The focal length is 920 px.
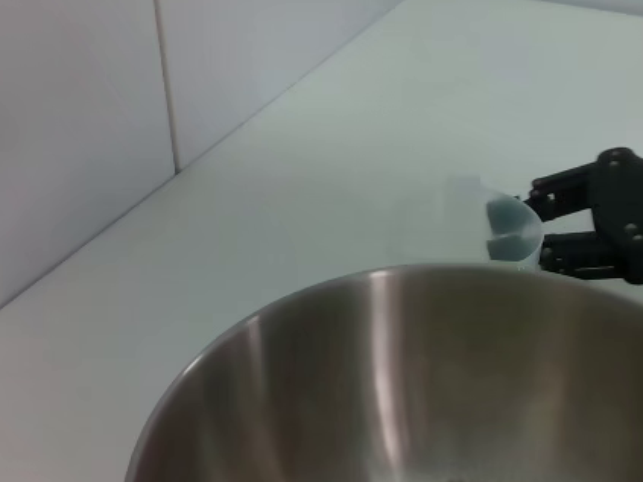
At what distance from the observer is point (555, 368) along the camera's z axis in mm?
373

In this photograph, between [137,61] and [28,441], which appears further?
[137,61]

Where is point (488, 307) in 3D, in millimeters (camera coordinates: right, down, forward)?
(68, 27, 376)

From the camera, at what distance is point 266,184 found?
592 millimetres

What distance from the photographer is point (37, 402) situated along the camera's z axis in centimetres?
43.9

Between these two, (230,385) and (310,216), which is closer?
(230,385)

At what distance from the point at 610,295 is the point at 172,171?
32.3 centimetres

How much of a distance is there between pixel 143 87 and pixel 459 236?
204mm

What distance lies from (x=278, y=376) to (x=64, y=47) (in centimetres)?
22.5

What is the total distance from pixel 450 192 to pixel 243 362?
0.893 ft

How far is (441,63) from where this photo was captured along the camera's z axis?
0.733 m

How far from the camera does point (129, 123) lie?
54.3 centimetres

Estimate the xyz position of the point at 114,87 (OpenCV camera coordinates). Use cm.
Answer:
(-11.5, -8.6, 52.0)

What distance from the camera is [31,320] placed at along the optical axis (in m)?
0.487

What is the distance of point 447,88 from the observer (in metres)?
0.695

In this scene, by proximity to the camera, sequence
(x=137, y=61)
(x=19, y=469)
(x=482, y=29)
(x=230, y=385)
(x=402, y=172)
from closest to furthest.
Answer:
(x=230, y=385) → (x=19, y=469) → (x=137, y=61) → (x=402, y=172) → (x=482, y=29)

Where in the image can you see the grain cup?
(511, 227)

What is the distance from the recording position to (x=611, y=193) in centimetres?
43.9
